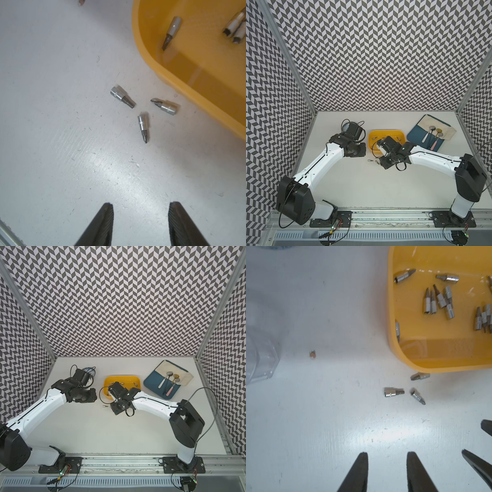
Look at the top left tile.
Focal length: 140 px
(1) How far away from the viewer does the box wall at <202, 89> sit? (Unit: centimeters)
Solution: 15.8 centimeters
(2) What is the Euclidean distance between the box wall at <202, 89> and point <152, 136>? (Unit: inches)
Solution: 3.0 inches
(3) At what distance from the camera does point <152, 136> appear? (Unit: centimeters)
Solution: 17.1 centimeters
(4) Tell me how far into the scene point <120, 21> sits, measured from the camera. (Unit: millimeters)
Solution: 176 millimeters
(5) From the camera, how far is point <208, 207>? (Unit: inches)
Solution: 6.2 inches
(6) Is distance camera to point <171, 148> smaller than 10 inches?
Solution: yes
